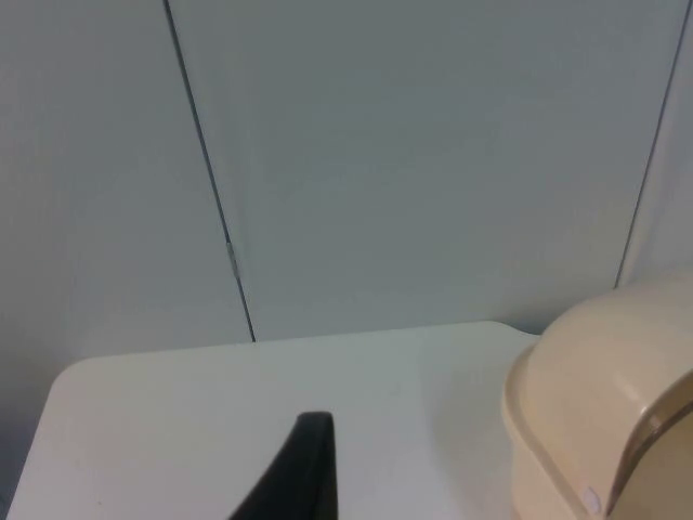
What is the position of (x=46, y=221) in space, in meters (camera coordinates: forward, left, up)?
(0.616, 0.281, 0.046)

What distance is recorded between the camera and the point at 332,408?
67.5 cm

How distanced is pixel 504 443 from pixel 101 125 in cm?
45.8

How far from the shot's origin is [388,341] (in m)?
0.741

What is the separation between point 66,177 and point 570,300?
0.527 metres

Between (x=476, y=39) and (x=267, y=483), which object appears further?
(x=476, y=39)

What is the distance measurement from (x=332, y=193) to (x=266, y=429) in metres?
0.243

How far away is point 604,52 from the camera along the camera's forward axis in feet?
1.781

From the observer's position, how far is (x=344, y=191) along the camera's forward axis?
2.024ft

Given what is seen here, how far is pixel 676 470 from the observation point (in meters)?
0.376

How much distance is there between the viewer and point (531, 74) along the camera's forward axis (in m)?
0.551

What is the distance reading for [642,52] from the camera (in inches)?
21.46

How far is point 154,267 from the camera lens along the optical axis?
2.176 ft

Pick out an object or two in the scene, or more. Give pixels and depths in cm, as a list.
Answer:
- cream lid (606, 379): 40.5 cm
- grey partition wall (412, 163): 60.2 cm
- white bench (218, 412): 68.1 cm

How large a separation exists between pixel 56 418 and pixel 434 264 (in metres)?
0.421

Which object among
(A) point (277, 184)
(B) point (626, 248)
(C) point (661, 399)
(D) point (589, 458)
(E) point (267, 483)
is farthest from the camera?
(B) point (626, 248)

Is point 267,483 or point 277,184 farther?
point 277,184

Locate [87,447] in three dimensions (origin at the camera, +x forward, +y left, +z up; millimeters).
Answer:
(659, 259, -173)
